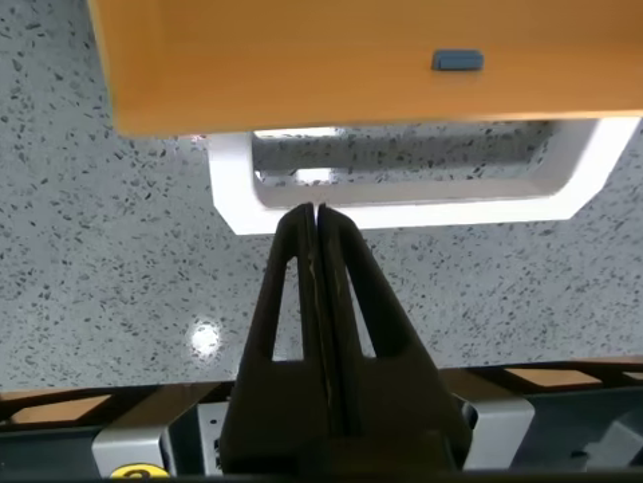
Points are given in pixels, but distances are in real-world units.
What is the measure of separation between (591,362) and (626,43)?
34.7 cm

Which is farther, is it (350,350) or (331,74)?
(331,74)

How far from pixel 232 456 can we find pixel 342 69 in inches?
4.36

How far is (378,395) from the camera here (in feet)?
0.232

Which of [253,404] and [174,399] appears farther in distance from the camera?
[174,399]

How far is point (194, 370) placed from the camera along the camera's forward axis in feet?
0.825

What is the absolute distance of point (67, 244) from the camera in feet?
0.610

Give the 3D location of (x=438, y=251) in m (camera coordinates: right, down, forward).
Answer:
(0.059, 0.005, 0.226)

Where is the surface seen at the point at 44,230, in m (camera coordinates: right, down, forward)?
(-0.122, -0.005, 0.179)

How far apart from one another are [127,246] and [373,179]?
0.115 metres

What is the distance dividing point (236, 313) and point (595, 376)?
354mm

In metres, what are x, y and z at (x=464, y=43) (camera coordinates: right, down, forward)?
(0.051, -0.072, 0.162)

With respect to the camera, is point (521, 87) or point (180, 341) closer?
point (521, 87)

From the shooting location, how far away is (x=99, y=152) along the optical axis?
16.4 centimetres

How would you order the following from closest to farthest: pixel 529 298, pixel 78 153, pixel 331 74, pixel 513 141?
pixel 331 74 < pixel 78 153 < pixel 513 141 < pixel 529 298

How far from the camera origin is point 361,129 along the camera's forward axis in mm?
178

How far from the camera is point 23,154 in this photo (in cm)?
15.8

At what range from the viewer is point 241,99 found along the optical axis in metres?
0.108

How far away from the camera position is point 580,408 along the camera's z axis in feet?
1.301

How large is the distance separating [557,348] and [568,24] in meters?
0.206

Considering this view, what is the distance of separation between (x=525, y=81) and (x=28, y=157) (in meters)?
0.177

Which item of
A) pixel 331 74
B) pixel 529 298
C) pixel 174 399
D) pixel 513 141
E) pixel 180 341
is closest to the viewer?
pixel 331 74

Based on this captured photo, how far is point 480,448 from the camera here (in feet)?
1.298
